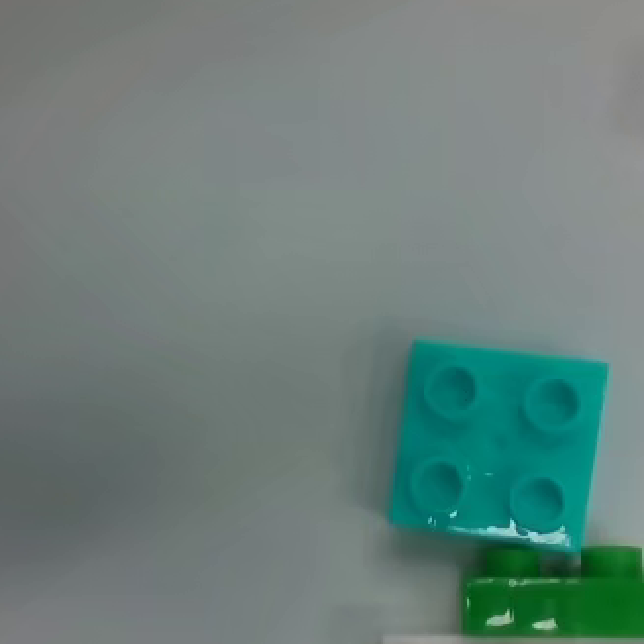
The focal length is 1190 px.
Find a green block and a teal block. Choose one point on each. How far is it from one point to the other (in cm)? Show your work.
Green block: at (617, 601), depth ≈ 18.3 cm
Teal block: at (499, 425), depth ≈ 19.2 cm
Gap across the image ≈ 3.1 cm
Depth gap = 19.2 - 18.3 = 0.9 cm
Distance = sqrt(gap across the image^2 + depth gap^2) = sqrt(3.1^2 + 0.9^2) = 3.2 cm
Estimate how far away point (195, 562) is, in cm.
21.0
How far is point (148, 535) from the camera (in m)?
0.212
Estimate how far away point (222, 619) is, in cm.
20.9
